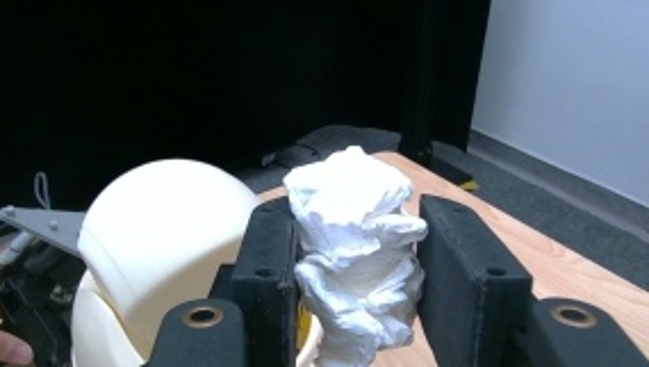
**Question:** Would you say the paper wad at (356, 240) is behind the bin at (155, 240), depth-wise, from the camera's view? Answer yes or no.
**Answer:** No.

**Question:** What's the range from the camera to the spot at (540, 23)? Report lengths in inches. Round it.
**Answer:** Around 62 inches.

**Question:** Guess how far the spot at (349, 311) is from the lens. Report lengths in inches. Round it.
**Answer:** Looks like 4 inches.

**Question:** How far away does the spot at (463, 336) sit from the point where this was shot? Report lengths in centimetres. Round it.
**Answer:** Roughly 8 centimetres.

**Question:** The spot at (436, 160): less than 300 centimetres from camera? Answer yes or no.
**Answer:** Yes.

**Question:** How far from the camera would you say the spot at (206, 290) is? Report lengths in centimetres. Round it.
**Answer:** I'd say 23 centimetres.

